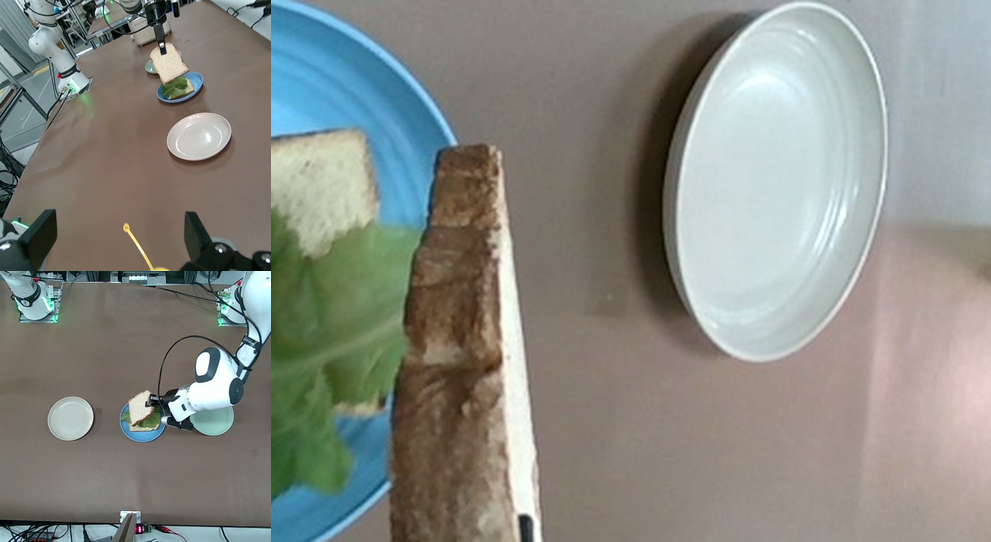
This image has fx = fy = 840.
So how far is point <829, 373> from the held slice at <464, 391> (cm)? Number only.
51.0
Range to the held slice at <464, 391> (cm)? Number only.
13.0
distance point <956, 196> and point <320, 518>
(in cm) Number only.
57.1
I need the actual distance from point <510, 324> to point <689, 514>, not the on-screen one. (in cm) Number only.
38.6
